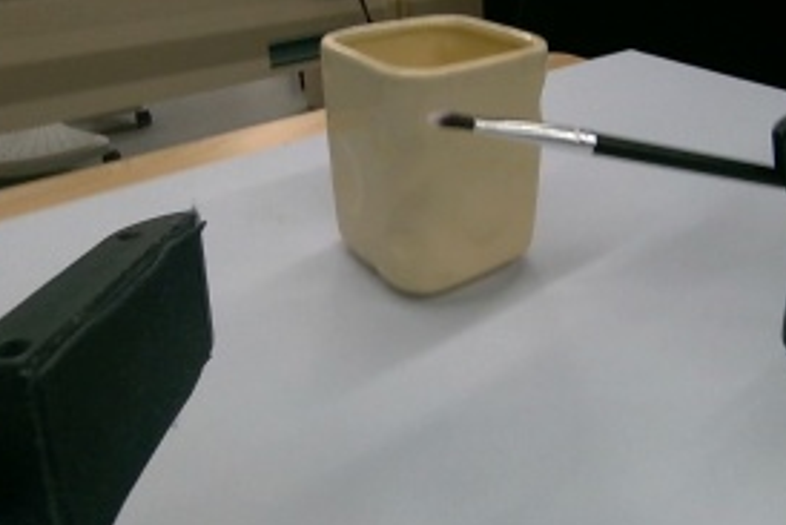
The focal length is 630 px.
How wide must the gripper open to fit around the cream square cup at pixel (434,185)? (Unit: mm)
95mm
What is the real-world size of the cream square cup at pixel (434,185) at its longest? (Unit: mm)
136mm
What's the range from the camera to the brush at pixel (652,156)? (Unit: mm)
205mm
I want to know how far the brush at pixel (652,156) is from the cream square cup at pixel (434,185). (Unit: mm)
88mm
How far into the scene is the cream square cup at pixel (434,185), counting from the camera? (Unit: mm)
255mm
